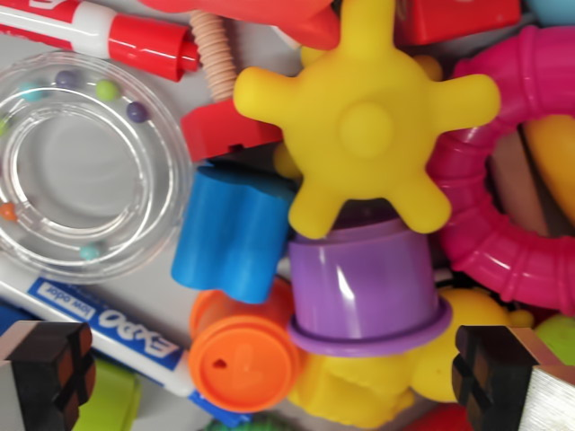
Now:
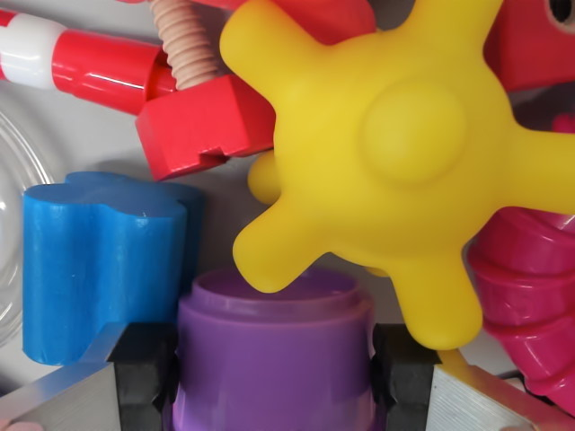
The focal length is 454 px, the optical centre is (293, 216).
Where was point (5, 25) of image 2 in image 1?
[74, 10]
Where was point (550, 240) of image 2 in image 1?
[458, 151]
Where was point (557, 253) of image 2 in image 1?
[464, 160]
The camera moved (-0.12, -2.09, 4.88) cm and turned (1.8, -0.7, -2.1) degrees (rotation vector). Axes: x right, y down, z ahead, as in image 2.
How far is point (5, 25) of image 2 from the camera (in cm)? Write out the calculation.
Same point in image 1: (74, 10)
Lens distortion: small
Corrected for the turn = (74, 10) rotated by (-1.8, 0.7, 2.1) degrees = (91, 20)
Parallax in x = 91 - 5 = 86 px
Pixels from centre = 91 - 293 = -202 px
Depth = (focal length × move right - pixels from centre × move ahead) / parallax = (454 × (-0.12) - (-202) × 4.88) / 86 = (-54.48 - (-985.76)) / 86 = 931.28 / 86 = 10.8 cm
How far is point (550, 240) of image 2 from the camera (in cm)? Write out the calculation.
Same point in image 1: (458, 151)
Lens distortion: small
Corrected for the turn = (458, 151) rotated by (-1.8, 0.7, 2.1) degrees = (466, 171)
Parallax in x = 466 - 550 = -84 px
Pixels from centre = 466 - 293 = 173 px
Depth = (focal length × move right - pixels from centre × move ahead) / parallax = (454 × (-0.12) - 173 × 4.88) / (-84) = (-54.48 - 844.24) / (-84) = -898.72 / (-84) = 10.7 cm
